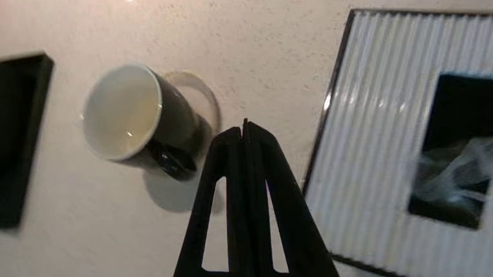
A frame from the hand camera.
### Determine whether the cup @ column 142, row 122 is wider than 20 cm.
Nope.

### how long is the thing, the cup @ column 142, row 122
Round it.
Around 11 cm.

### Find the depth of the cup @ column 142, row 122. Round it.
Around 37 cm.

